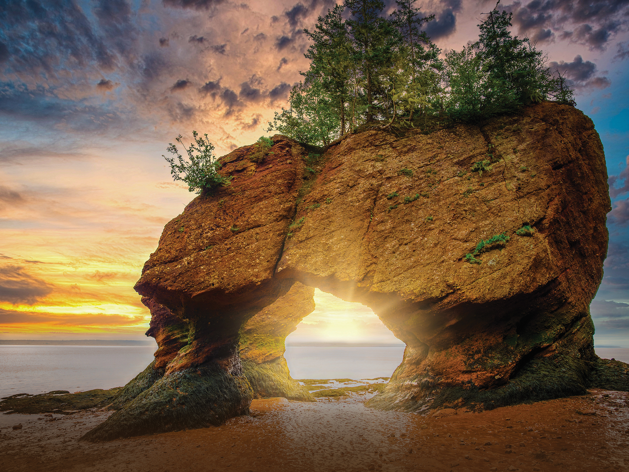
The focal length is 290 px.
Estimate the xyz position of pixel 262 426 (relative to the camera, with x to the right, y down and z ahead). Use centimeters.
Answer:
(-192, 698, 1072)

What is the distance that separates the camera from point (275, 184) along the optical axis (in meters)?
14.6

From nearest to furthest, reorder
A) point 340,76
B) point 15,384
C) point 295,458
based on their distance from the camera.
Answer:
point 295,458 < point 340,76 < point 15,384

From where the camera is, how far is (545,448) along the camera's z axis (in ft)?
21.1

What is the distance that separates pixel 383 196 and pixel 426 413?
8.59 metres

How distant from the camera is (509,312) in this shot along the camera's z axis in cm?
1052

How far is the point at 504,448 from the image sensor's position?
6726 millimetres

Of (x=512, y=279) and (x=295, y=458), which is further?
(x=512, y=279)

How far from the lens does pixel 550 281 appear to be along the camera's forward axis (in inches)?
404

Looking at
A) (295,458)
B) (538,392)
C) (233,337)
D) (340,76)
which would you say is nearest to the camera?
(295,458)

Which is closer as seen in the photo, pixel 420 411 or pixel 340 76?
pixel 420 411

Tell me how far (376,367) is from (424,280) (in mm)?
40376

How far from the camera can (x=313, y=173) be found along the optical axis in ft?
51.2

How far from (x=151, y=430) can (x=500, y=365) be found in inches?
489

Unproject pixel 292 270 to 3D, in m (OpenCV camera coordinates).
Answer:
(-0.95, 1.42, 12.24)

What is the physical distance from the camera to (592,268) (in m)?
12.6

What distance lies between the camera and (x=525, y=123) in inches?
517

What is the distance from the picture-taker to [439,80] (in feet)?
53.7

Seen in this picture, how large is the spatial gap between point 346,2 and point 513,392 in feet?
69.9

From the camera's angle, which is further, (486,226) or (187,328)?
(187,328)

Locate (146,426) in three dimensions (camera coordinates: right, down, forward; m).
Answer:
(-5.94, 6.72, 10.34)

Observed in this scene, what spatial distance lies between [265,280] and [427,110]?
11863mm

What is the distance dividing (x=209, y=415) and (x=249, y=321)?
849 centimetres
